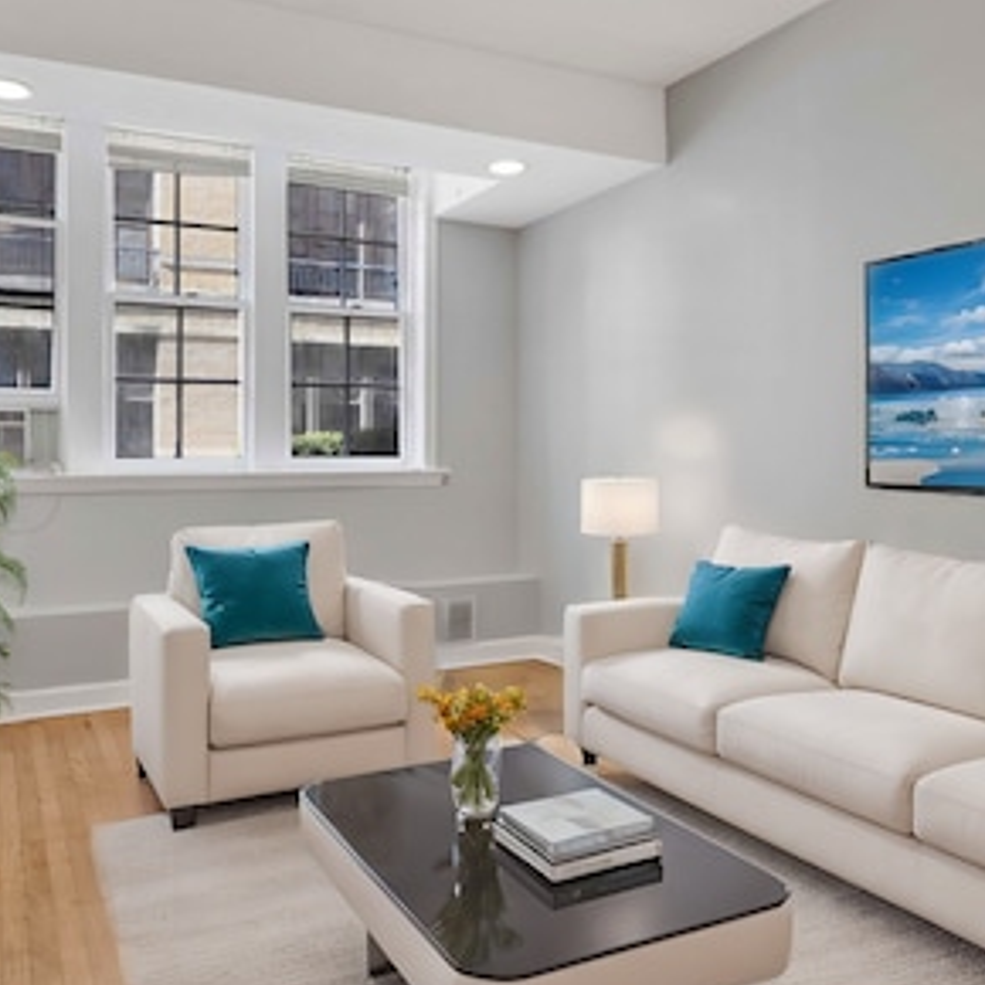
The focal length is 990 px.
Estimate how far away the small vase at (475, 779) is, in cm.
220.5
